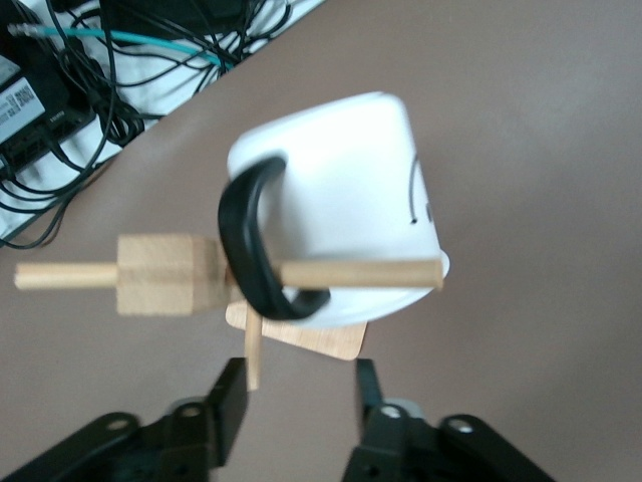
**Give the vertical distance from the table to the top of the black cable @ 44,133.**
22 mm.

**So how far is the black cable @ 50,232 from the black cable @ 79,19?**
282 mm.

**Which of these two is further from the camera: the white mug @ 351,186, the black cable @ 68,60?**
The black cable.

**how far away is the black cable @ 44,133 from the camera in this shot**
488 mm.

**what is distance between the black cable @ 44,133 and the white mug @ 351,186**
499 mm.

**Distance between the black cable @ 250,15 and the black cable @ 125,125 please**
210 mm.

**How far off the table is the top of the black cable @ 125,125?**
26 mm.

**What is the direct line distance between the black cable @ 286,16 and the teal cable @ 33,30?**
305 mm.

